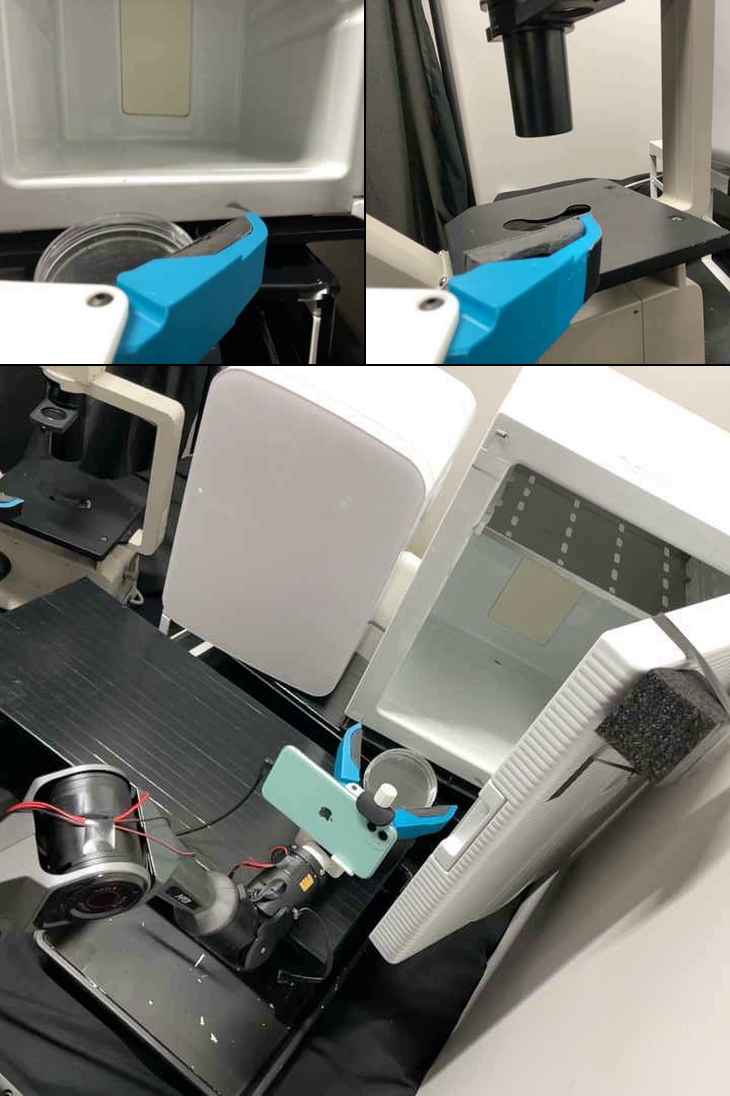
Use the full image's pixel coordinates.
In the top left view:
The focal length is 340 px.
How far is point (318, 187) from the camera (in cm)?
29.2
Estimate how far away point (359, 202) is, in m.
0.299
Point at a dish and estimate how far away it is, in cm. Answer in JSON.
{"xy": [111, 254], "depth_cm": 23.1}
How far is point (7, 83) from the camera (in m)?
0.232
